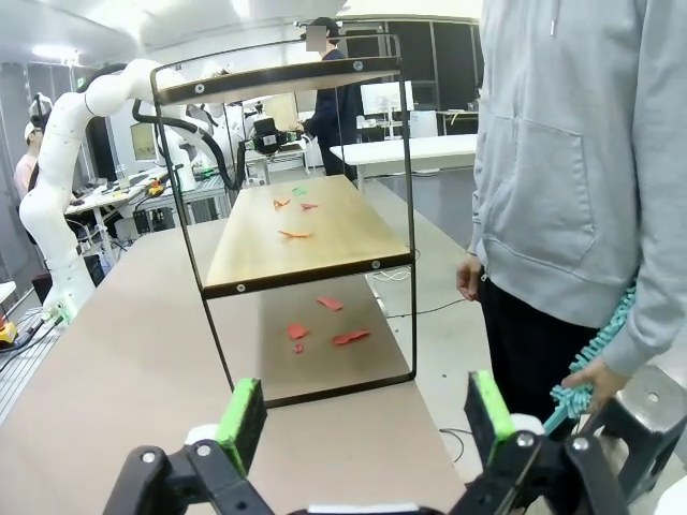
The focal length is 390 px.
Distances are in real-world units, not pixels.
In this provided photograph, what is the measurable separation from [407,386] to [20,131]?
4.153m

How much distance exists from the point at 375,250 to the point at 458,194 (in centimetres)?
227.4

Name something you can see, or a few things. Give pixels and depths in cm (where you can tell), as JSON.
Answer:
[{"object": "shelf", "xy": [301, 258], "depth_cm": 37.9}, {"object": "teal duster", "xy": [573, 401]}]

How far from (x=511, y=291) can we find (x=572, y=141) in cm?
23.0

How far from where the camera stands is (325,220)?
1.530 ft

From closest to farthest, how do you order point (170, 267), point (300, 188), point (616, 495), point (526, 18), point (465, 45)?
point (616, 495), point (526, 18), point (300, 188), point (170, 267), point (465, 45)

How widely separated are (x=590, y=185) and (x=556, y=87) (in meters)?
0.118

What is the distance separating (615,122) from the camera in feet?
1.011

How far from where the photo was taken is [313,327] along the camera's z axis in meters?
0.553

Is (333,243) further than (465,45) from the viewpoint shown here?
No

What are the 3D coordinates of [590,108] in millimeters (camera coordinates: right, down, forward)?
(275, -170, 328)

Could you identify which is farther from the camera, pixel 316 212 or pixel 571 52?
pixel 316 212

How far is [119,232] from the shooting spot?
2.570 meters

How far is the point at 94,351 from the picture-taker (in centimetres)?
59.7

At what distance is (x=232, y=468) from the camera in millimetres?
91

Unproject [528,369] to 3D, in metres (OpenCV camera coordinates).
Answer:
(0.315, 0.162, 0.561)

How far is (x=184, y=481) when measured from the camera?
9.3cm

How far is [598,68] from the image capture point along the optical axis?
298mm
